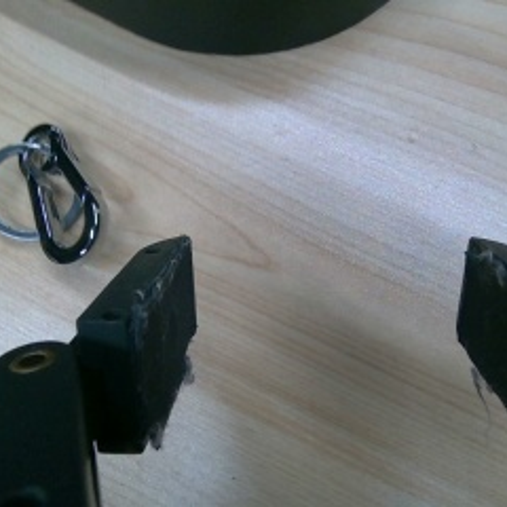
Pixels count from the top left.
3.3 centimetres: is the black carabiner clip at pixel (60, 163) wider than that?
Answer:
no
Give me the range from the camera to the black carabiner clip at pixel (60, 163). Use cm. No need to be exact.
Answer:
It's roughly 14 centimetres from the lens.
